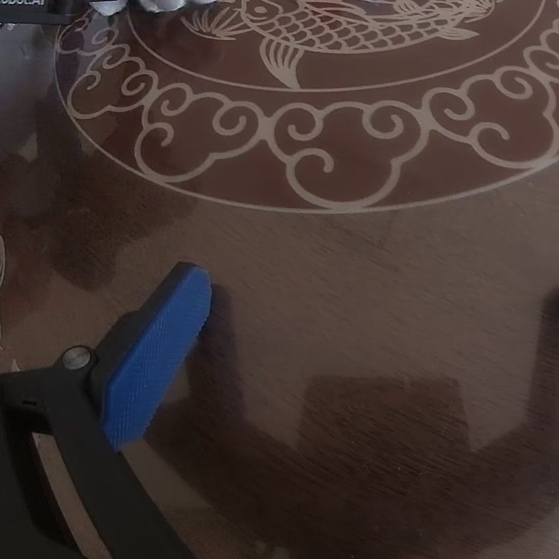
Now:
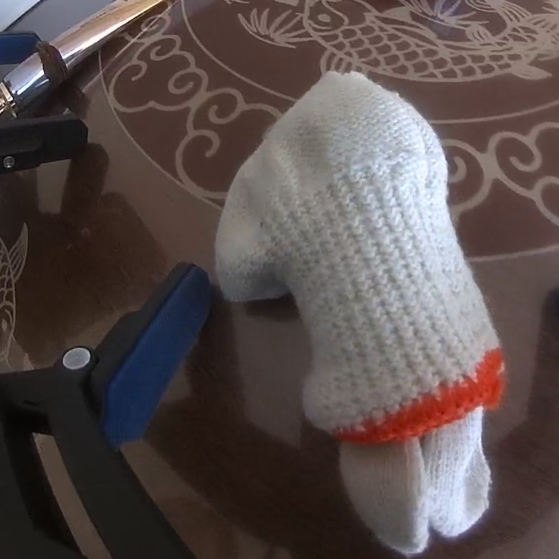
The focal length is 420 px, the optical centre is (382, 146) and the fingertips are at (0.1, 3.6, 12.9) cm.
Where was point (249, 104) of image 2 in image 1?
[197, 94]
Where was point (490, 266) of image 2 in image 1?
[436, 210]
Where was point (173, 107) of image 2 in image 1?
[128, 107]
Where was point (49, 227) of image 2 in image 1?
[23, 236]
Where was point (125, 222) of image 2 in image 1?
[94, 219]
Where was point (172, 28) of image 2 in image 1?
[120, 38]
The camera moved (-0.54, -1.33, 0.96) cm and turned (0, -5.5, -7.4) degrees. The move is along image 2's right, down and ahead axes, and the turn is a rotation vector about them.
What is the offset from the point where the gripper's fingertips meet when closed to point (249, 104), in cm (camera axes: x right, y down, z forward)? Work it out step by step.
In image 1: (197, 94)
Lens distortion: too large to triangulate
Depth by eye ≈ 15.4 cm
Right of the camera ≈ -5.1 cm
Down from the camera ≈ -1.6 cm
From the fingertips = (right, down, depth) - fingertips = (-5.1, -1.6, 15.4) - (0.1, 3.6, 12.9) = (-5.2, -5.2, 2.5) cm
Is that point where the fingertips would close? no
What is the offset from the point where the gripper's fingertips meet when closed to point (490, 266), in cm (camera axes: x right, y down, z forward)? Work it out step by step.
In image 1: (436, 210)
Lens distortion: too large to triangulate
Depth by eye ≈ 11.7 cm
Right of the camera ≈ 3.2 cm
Down from the camera ≈ 3.5 cm
From the fingertips = (right, down, depth) - fingertips = (3.2, 3.5, 11.7) - (0.1, 3.6, 12.9) = (3.1, -0.1, -1.2) cm
Is that point where the fingertips would close? maybe
